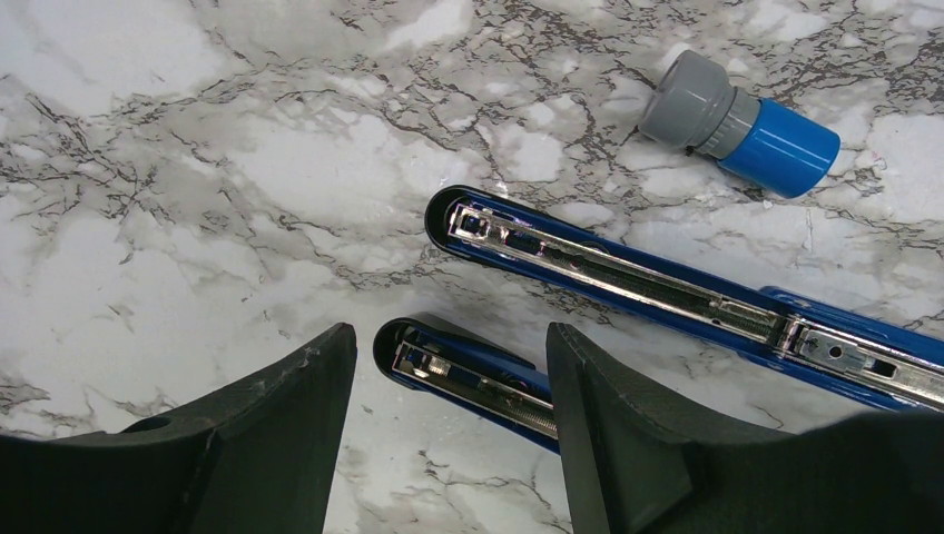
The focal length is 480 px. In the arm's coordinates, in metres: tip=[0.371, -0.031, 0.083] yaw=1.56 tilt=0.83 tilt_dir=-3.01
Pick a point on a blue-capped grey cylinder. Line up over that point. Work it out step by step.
Blue-capped grey cylinder: pixel (768, 145)
Going straight down, the gripper lands at: (480, 306)
Gap right in the image: about 0.106 m
Gap up in the image: about 0.063 m
Image right, in the arm's axes = (cos(yaw), sin(yaw)) = (cos(1.56), sin(1.56)) = (0.011, 1.000)
Image up, in the arm's axes = (-sin(yaw), cos(yaw)) = (-1.000, 0.011)
Move = gap right * image right + gap up * image up = 0.106 * (0.011, 1.000) + 0.063 * (-1.000, 0.011) = (-0.062, 0.107) m
New position = tip + move = (0.371, -0.031) + (-0.062, 0.107) = (0.309, 0.076) m
Distance to move = sqrt((-0.062)^2 + 0.107^2) = 0.124 m
Lined up to begin with (within 0.02 m)? 0.124 >= 0.02, so no
